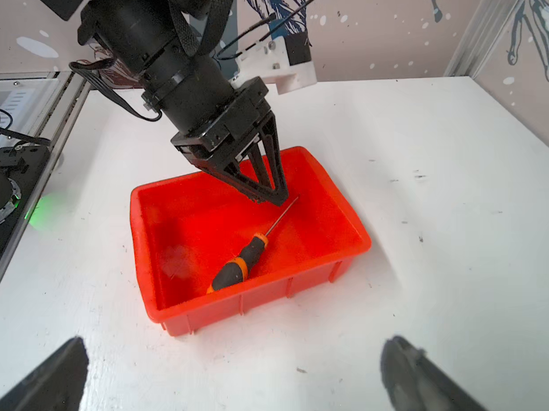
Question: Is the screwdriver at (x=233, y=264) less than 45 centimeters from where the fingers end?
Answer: yes

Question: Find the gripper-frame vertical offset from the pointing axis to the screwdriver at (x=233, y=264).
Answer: 10.3 centimeters down

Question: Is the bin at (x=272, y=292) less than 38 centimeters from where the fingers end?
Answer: yes

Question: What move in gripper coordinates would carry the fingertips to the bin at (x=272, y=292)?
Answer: 3.3 centimeters right / 11.1 centimeters down / 12.9 centimeters forward

